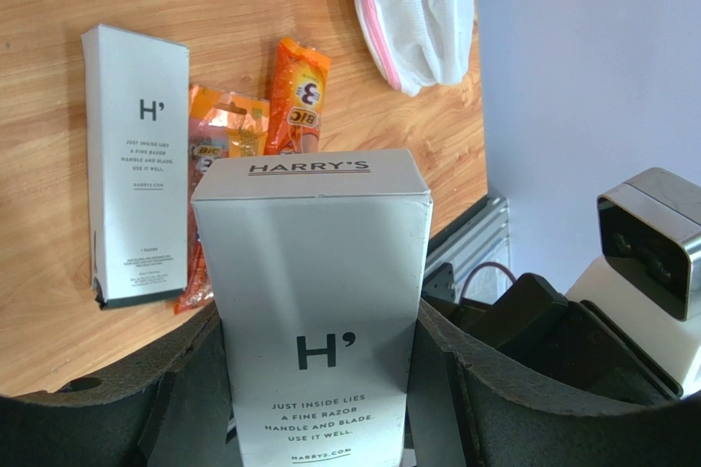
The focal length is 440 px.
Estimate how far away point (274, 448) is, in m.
0.138
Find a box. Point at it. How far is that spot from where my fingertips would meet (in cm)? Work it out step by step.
Where the fingertips would meet: pixel (322, 301), depth: about 14.9 cm
Box: pixel (313, 220), depth: about 9.8 cm
Forward = object depth - fingertip depth = 9.8 - 14.9 = -5.1 cm
Right of the fingertips: about -0.2 cm
Down from the fingertips: about -2.5 cm
Distance = sqrt(forward^2 + right^2 + down^2) = sqrt((-5.1)^2 + (-0.2)^2 + (-2.5)^2) = 5.7 cm
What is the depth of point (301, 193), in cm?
9.7
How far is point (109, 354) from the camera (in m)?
0.315
